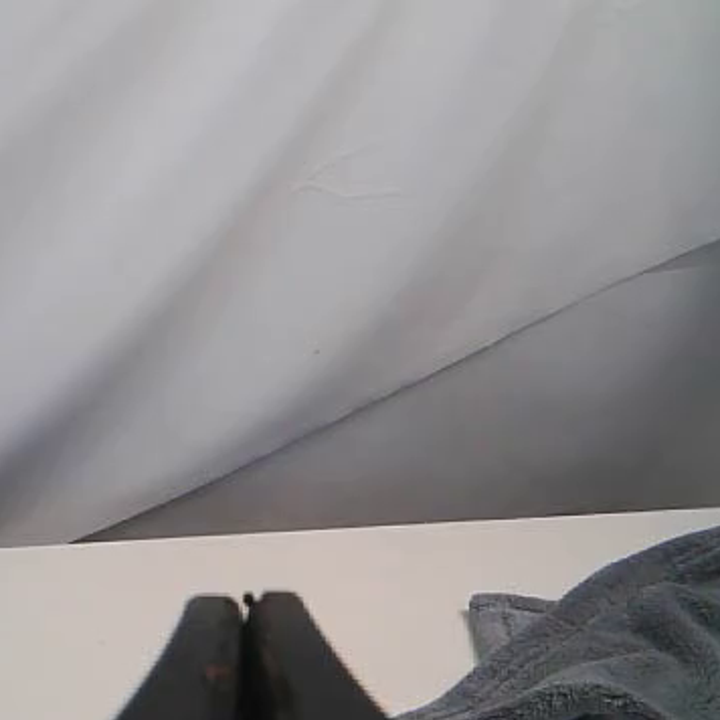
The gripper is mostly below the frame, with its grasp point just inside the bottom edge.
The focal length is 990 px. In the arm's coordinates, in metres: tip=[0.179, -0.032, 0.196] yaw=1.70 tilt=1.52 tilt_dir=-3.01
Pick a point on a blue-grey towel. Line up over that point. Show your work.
Blue-grey towel: at (694, 696)
Spot straight below the gripper: below the picture
Error right in the picture ≈ 0.170 m
Error up in the picture ≈ 0.208 m
Picture right, in the arm's axes = (cos(yaw), sin(yaw)) = (cos(1.70), sin(1.70)) = (-0.129, 0.992)
Picture up, in the arm's axes = (-sin(yaw), cos(yaw)) = (-0.992, -0.129)
Move = error right × picture right + error up × picture up = 0.170 × (-0.129, 0.992) + 0.208 × (-0.992, -0.129) = (-0.228, 0.142) m
New position = tip + move = (0.179, -0.032) + (-0.228, 0.142) = (-0.049, 0.110) m
Length of the move = √((-0.228)² + 0.142²) = 0.269 m
Lined up already (within 0.02 m)? 0.269 ≥ 0.02, so no
